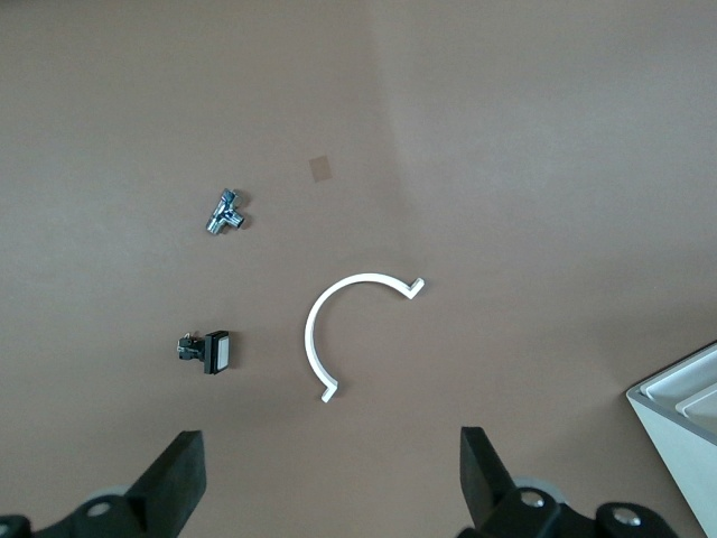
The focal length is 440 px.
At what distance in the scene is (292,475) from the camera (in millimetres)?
577

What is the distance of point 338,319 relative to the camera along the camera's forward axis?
562mm

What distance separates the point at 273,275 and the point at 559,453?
0.44 m

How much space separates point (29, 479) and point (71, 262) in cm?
30.0

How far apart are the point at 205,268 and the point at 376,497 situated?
0.38 meters

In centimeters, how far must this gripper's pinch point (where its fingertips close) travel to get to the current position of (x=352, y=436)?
43.7

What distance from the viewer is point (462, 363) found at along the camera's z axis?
0.56 metres

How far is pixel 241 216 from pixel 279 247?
0.198ft

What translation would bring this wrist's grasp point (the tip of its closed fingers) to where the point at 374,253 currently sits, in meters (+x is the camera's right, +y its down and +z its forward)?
(0.026, -0.088, 0.391)

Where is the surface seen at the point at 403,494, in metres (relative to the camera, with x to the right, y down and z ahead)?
(0.056, 0.296, 0.578)

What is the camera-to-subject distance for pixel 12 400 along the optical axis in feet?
1.89

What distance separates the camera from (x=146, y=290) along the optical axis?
22.14 inches

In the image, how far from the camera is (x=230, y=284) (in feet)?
1.84

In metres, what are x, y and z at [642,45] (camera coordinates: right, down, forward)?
(0.347, -0.283, 0.533)

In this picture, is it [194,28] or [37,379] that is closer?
[194,28]

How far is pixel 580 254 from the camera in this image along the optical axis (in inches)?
21.77

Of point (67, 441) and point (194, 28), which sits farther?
point (67, 441)

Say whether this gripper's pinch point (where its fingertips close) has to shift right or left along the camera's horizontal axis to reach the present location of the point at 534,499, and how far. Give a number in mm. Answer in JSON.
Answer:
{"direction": "right", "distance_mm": 52}

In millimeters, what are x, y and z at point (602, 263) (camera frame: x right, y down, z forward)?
(308, -13, 554)

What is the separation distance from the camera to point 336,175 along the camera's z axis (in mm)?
549

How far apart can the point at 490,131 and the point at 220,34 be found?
0.36 metres

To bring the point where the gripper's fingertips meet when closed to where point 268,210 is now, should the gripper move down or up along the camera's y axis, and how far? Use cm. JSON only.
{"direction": "up", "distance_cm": 14.3}

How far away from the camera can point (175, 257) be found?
559mm

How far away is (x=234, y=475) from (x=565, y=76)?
66.9 centimetres
